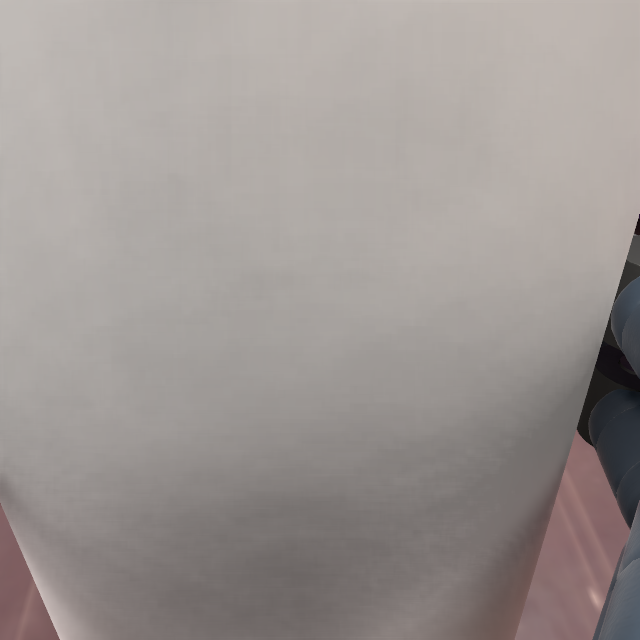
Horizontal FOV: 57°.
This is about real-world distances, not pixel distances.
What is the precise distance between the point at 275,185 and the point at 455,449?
0.037m

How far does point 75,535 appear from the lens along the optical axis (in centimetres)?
7.3

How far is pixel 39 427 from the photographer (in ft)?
0.205

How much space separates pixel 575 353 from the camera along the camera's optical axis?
0.070 m

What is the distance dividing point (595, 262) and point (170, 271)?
0.043m

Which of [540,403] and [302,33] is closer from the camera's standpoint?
[302,33]

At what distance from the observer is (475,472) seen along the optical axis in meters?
0.068

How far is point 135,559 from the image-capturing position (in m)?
0.071

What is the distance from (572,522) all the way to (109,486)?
24.5 centimetres

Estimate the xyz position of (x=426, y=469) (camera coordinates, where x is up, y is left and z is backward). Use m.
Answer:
(-0.016, -0.012, -0.064)

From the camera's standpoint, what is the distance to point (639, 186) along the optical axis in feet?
0.206

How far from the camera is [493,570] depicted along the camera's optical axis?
87 mm

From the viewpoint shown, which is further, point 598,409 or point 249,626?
point 598,409

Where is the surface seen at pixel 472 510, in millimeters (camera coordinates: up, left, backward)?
(-24, -19, -73)

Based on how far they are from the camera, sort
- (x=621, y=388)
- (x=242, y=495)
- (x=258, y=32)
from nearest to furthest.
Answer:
(x=258, y=32) < (x=242, y=495) < (x=621, y=388)

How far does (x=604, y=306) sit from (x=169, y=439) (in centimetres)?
5.3

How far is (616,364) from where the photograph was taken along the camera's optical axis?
4.40 inches

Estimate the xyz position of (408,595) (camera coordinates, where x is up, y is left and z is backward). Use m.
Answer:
(-0.036, -0.012, -0.078)

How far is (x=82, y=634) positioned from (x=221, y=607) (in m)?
0.036

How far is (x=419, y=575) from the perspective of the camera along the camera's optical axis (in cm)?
7.6

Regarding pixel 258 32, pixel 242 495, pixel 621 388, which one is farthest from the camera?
pixel 621 388

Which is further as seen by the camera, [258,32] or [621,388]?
[621,388]

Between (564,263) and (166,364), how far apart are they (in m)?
0.038
